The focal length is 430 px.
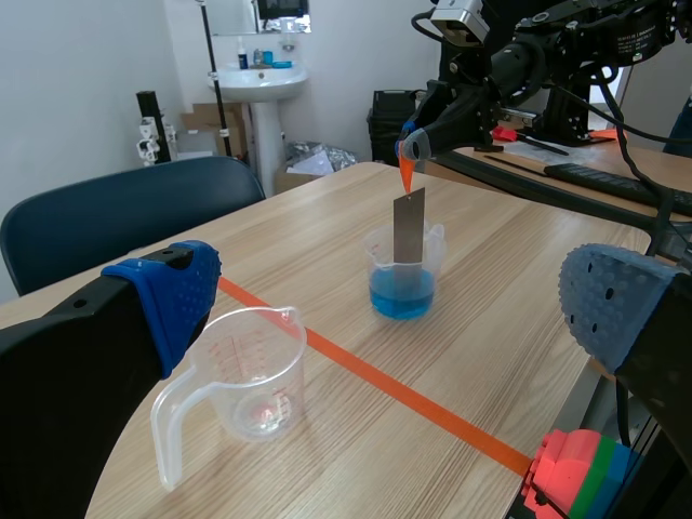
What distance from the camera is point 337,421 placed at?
377 mm

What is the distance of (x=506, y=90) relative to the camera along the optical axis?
0.400m

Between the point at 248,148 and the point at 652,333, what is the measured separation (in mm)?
2529

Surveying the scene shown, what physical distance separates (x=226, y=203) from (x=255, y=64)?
1777 millimetres

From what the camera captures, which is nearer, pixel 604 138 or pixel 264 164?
pixel 604 138

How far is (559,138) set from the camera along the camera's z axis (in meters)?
1.111

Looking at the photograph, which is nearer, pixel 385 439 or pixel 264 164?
pixel 385 439

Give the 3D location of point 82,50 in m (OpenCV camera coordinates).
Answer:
(-0.976, -0.794, 1.537)

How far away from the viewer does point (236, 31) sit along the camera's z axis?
2233 millimetres

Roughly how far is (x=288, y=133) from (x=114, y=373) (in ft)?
8.348

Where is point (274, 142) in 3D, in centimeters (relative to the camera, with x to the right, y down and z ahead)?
(-41.6, -68.9, 233.8)

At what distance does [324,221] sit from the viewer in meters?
0.744

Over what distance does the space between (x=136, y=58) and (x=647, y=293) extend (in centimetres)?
222.4

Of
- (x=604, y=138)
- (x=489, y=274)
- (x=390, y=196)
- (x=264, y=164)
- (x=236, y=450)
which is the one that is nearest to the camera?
(x=236, y=450)

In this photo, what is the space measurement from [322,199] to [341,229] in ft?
0.472

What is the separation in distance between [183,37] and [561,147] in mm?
1885

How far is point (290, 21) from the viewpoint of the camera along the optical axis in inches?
87.01

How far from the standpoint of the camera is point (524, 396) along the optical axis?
0.401m

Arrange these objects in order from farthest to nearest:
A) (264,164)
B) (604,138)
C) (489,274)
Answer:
(264,164), (604,138), (489,274)

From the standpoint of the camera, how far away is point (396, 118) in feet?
7.612

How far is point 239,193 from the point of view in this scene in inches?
32.14

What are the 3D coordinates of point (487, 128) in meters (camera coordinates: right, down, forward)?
(0.131, -0.133, 0.404)

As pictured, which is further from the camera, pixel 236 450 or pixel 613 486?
pixel 236 450
